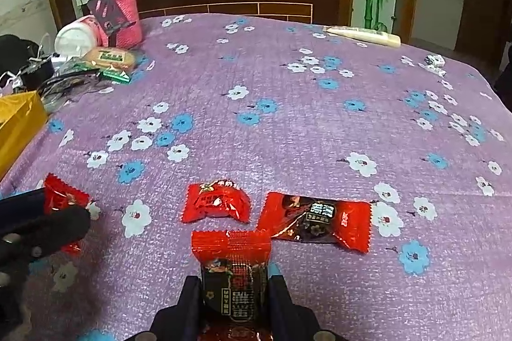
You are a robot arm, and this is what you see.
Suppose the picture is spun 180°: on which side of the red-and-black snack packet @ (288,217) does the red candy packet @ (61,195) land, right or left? right
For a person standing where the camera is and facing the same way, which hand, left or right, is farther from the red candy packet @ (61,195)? right
